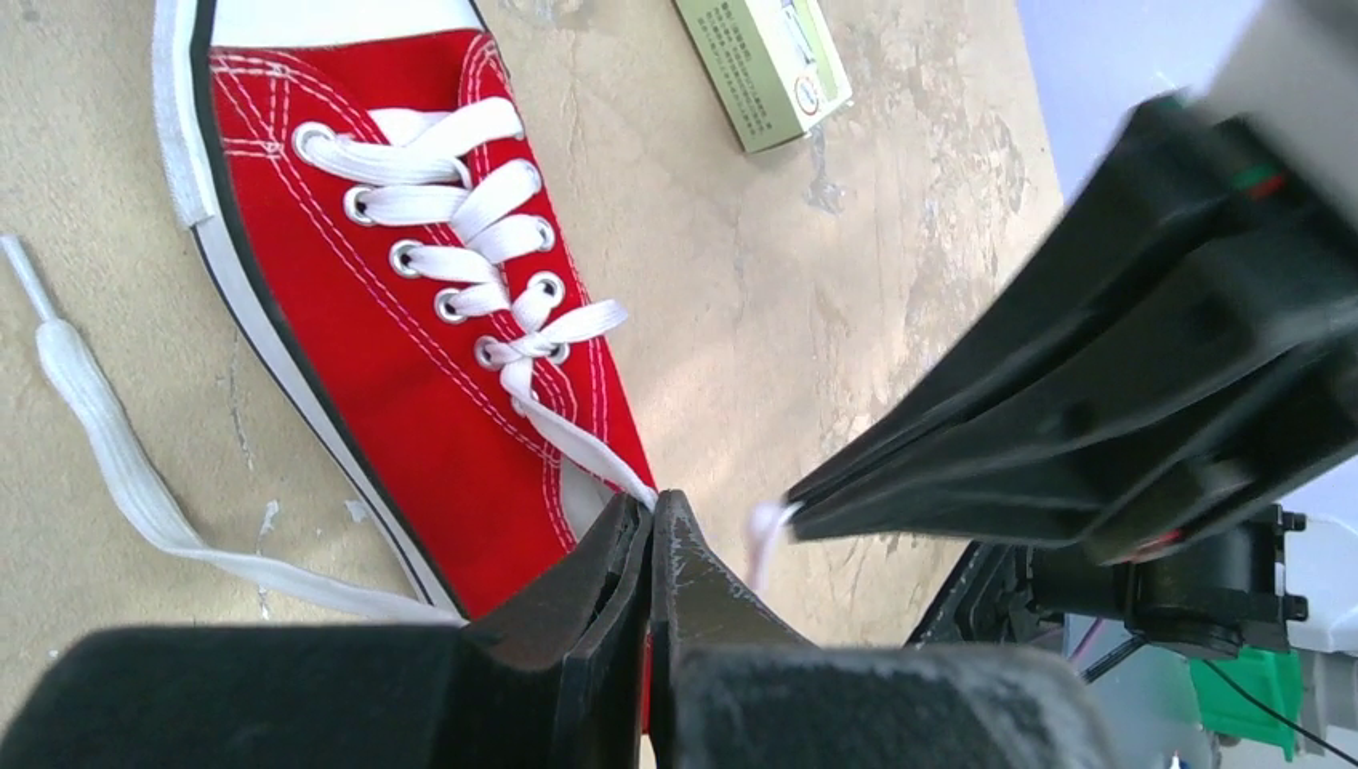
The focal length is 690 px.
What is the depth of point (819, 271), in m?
0.354
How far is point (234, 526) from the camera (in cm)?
17.5
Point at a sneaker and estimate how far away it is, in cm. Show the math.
Location: (365, 207)
Edge pixels: (249, 341), (548, 198)
Span in pixels = sqrt((548 - 249)^2 + (341 - 198)^2) = 331 px
Actual span ≈ 8.2 cm
Distance from the camera = focal length * actual span / span in pixels = 690 * 8.2 / 331 = 17.1 cm
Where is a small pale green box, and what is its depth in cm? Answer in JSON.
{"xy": [761, 39], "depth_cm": 27.7}
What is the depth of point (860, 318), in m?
0.377
